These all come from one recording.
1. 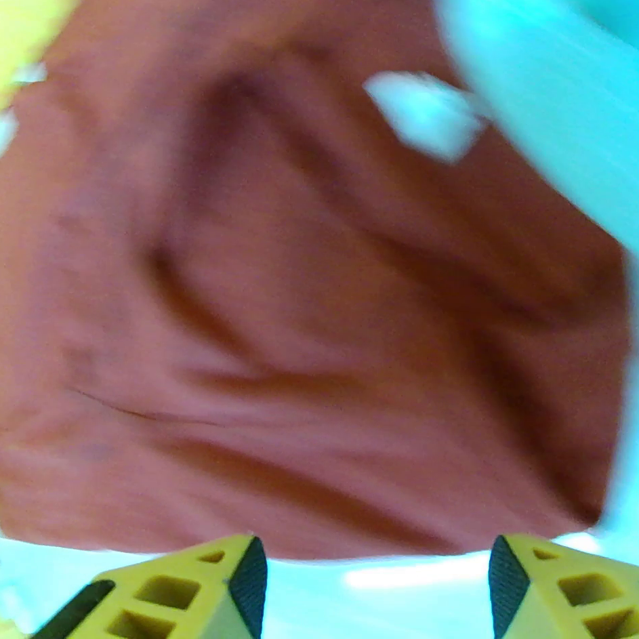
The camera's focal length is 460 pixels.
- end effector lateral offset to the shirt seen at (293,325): left: 2.8 cm
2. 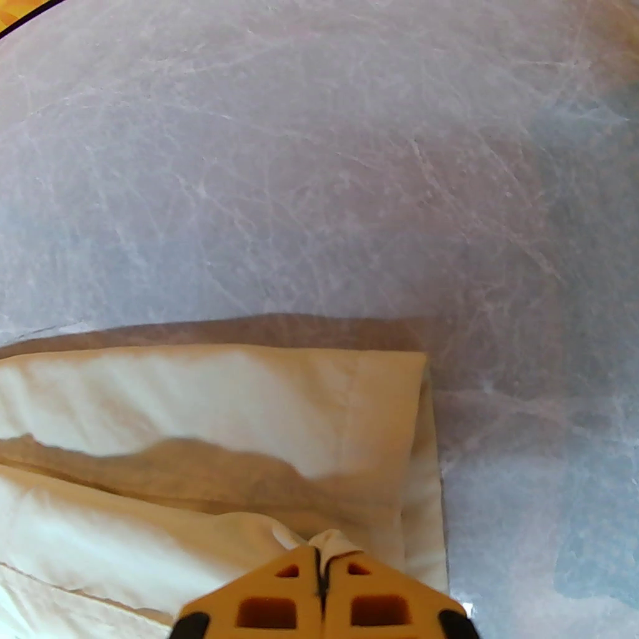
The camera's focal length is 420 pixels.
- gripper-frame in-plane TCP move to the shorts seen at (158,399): left: 5.3 cm; up: 0.7 cm
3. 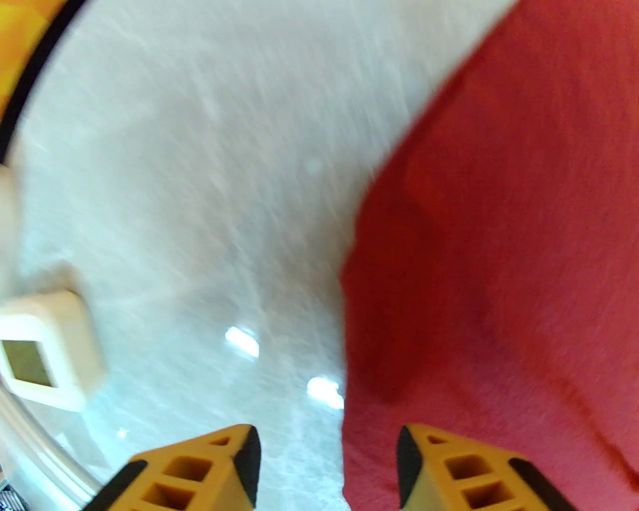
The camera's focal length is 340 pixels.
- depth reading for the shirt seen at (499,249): 10.5 cm
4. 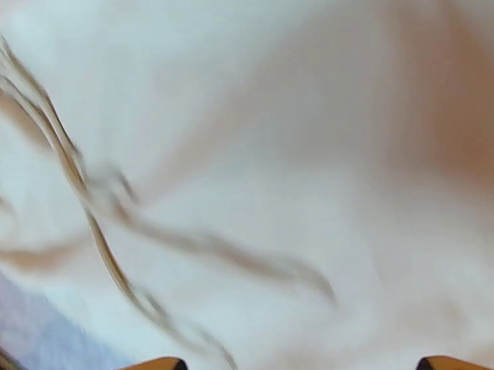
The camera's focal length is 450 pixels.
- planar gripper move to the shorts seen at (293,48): left: 0.1 cm; up: 3.9 cm
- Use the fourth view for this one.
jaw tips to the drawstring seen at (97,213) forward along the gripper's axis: 13.1 cm
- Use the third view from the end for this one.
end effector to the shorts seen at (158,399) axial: 5.2 cm
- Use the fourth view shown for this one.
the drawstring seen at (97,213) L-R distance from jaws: left: 11.1 cm
